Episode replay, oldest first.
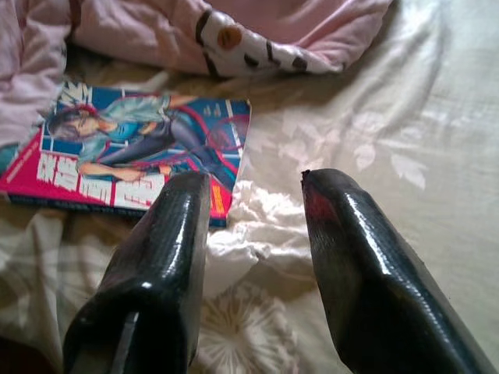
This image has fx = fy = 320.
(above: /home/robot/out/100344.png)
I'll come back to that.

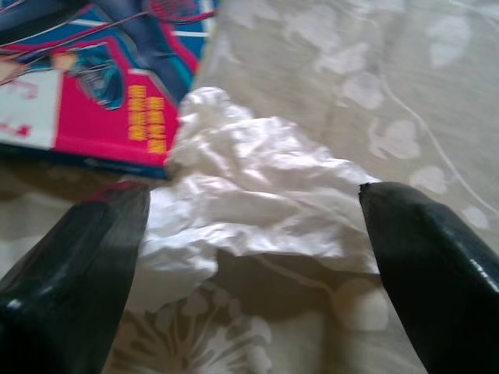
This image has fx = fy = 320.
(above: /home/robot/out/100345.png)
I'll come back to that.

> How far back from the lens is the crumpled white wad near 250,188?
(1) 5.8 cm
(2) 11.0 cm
2
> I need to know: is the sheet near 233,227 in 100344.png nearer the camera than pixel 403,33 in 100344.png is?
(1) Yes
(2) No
1
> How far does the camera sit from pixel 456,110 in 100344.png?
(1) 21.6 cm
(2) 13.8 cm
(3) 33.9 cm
3
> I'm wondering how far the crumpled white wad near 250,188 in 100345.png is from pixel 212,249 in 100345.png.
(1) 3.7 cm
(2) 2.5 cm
2
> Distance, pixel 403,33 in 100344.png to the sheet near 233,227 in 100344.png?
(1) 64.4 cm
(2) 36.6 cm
2
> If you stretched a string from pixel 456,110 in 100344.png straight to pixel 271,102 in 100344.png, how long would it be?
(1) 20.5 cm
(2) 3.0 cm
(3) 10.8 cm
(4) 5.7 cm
1
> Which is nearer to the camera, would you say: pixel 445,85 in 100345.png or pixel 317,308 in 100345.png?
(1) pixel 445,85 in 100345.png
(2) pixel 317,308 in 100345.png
2
